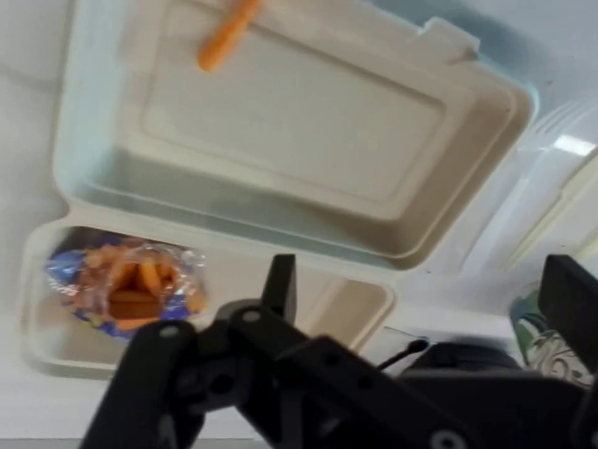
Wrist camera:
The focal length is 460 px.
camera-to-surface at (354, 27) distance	22 centimeters.
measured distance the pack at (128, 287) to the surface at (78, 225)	8 centimeters.
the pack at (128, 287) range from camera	32 centimeters.
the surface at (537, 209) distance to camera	34 centimeters.
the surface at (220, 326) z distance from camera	12 centimeters.
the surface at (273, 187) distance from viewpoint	29 centimeters.
